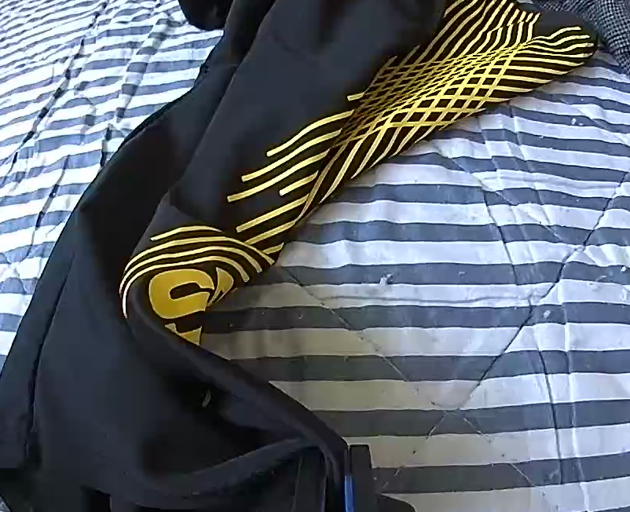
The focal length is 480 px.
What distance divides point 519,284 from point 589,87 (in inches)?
6.21

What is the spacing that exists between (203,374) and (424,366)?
79 mm

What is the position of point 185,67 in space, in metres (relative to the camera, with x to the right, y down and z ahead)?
(-0.081, -0.122, 0.284)

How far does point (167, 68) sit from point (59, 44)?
146 millimetres

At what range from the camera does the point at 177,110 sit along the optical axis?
23.1cm

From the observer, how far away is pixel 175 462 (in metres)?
0.129

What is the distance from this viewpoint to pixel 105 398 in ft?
0.456

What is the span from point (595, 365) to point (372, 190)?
120 millimetres

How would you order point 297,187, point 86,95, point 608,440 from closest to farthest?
point 608,440 → point 297,187 → point 86,95

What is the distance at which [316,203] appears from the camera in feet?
0.682

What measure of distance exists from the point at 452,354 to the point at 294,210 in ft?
0.276

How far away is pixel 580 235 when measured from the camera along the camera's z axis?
0.192 meters

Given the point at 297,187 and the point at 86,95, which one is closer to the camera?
the point at 297,187

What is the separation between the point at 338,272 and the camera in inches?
7.58

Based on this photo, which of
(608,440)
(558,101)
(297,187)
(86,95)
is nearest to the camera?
(608,440)

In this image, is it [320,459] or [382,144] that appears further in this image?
[382,144]

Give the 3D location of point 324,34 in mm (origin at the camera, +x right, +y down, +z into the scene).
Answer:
(4, -113, 229)

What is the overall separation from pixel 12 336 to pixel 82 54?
0.233 m

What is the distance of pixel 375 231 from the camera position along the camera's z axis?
201mm

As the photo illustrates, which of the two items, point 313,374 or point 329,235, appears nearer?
point 313,374

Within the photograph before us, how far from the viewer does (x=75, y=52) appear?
1.062 feet

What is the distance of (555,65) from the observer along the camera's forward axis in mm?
243

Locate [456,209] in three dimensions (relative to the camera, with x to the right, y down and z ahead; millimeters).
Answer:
(61, -21, 204)
